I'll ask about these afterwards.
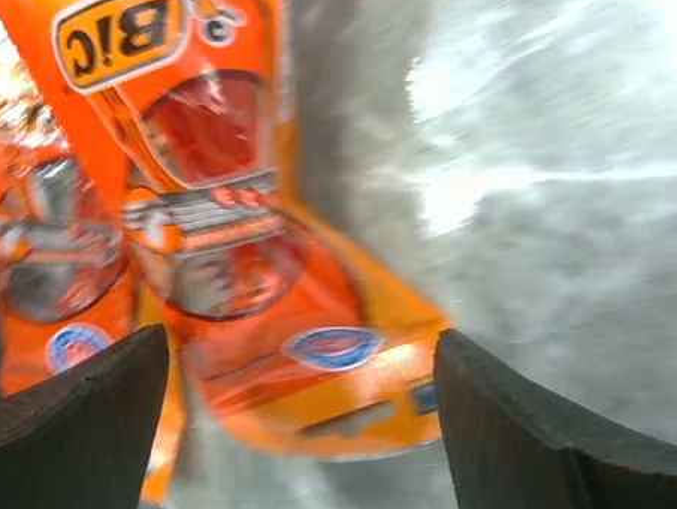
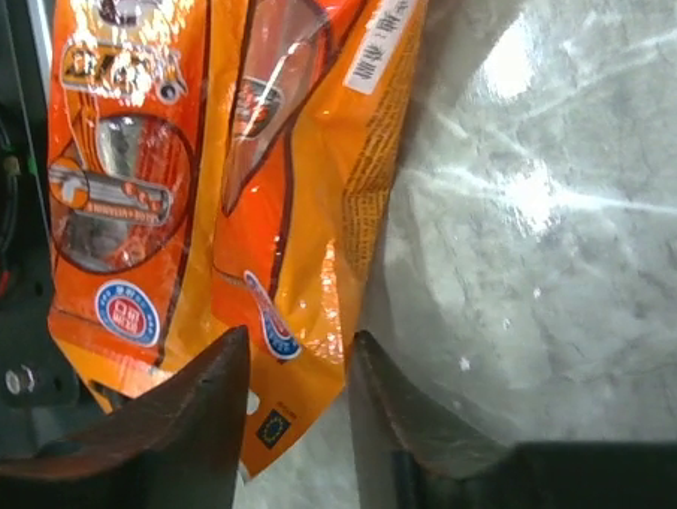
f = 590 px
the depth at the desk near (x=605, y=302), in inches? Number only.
5.1
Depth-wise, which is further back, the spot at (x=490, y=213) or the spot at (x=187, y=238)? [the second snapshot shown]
spot at (x=187, y=238)
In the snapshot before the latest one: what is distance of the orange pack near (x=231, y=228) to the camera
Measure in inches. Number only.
5.2
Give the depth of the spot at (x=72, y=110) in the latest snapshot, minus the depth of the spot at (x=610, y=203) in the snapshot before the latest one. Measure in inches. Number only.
1.6
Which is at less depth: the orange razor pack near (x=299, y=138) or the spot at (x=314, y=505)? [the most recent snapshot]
orange razor pack near (x=299, y=138)
